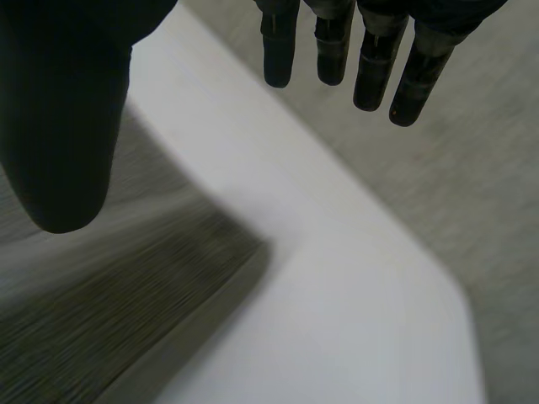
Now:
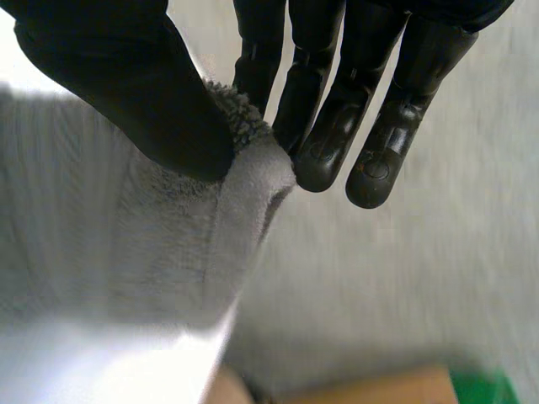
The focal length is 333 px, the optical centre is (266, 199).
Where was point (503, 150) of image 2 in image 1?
out of view
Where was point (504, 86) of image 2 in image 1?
out of view
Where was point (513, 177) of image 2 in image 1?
out of view
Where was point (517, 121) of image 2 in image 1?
out of view
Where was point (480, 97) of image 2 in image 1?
out of view
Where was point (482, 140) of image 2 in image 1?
out of view
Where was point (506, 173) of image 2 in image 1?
out of view
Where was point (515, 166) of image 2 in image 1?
out of view
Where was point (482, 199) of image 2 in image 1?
out of view
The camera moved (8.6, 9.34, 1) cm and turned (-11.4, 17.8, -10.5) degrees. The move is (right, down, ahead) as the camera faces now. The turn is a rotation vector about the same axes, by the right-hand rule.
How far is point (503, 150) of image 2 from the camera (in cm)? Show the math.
Match in image 1: out of view, so can't triangulate
Estimated depth ≈ 54.5 cm
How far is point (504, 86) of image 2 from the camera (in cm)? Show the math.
Match in image 1: out of view, so can't triangulate
Estimated depth ≈ 52.9 cm
